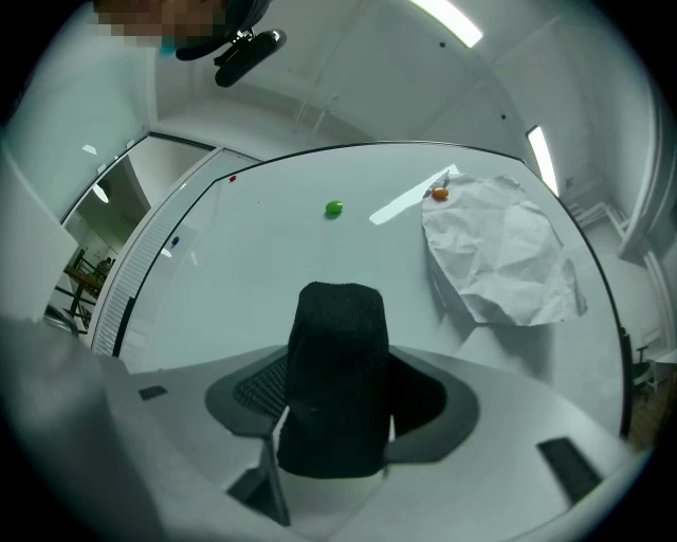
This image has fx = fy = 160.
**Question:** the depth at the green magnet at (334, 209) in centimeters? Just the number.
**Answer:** 25.2

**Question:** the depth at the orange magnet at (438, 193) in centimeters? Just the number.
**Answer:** 23.2

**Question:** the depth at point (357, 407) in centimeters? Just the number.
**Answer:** 8.0

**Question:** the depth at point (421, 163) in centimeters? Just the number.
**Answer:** 29.9

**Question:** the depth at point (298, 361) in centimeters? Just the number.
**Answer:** 9.3

